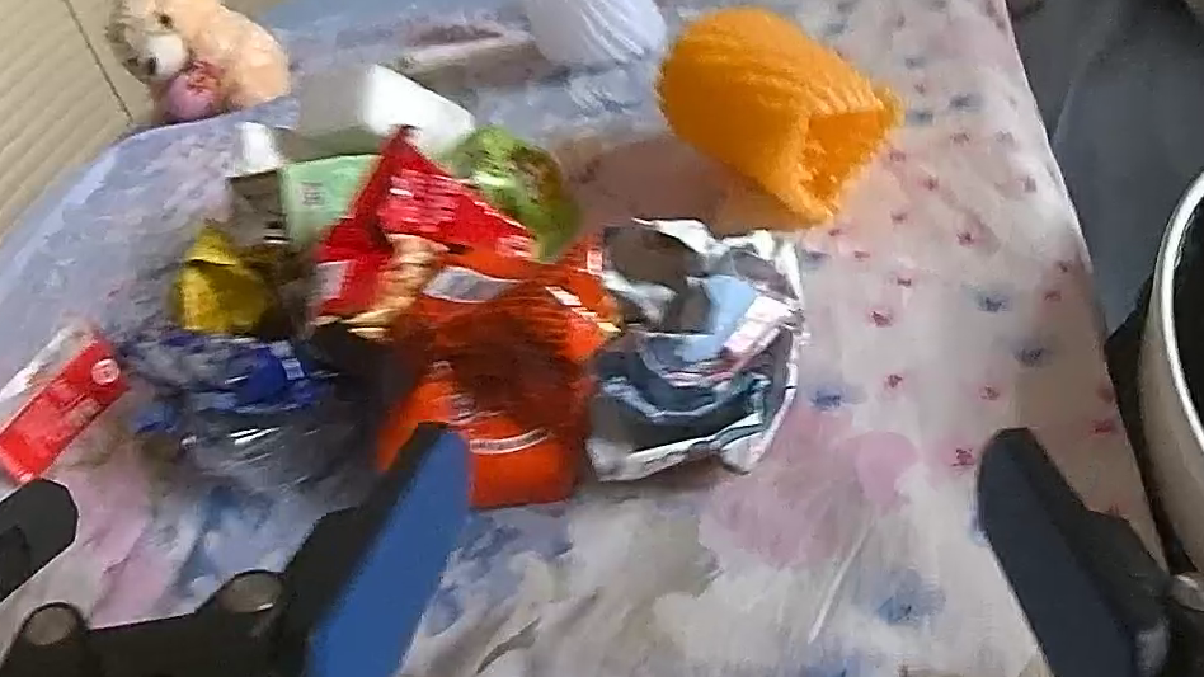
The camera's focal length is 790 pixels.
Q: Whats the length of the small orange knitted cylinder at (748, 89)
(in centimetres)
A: 7.9 centimetres
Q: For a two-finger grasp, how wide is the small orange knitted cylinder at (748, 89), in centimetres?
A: 5.2 centimetres
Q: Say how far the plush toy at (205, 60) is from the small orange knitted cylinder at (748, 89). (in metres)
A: 0.588 metres
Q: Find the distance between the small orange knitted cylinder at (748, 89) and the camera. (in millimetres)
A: 253 millimetres
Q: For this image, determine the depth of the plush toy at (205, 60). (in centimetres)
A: 58.6 centimetres
